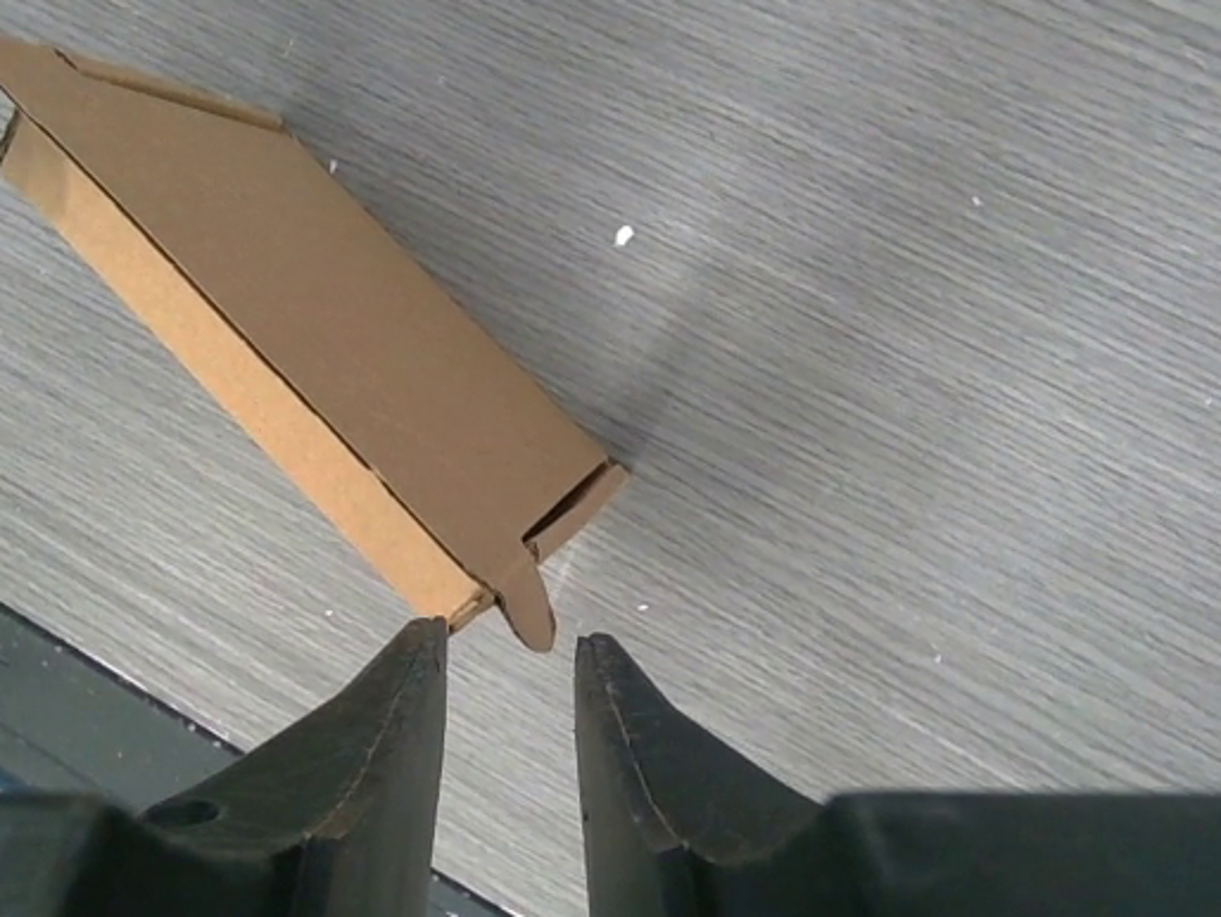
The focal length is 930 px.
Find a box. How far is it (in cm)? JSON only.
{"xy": [433, 450], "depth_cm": 17.1}
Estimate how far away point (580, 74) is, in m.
0.228
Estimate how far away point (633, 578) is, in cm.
25.2
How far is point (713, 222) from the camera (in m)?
0.228
